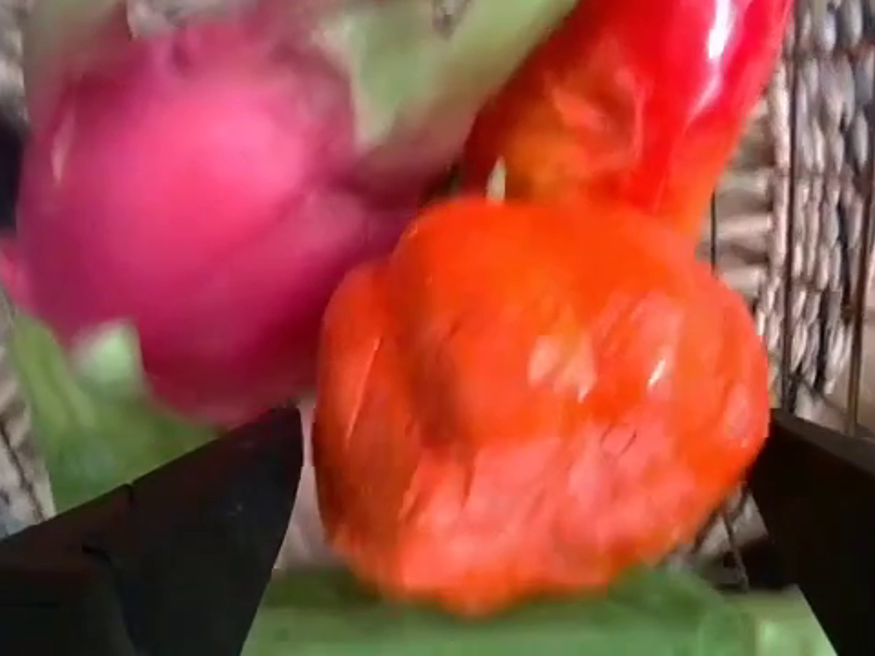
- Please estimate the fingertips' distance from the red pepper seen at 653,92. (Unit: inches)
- 2.5in.
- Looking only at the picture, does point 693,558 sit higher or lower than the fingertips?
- Lower.
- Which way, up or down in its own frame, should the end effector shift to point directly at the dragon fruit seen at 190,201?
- Up.
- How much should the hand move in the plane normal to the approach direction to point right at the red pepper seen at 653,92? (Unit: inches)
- Right 0.8in and up 2.3in.
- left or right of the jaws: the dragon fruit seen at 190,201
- Left.
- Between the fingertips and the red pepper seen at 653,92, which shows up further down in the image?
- The fingertips.
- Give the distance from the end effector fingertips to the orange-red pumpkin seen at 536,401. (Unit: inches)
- 1.3in.
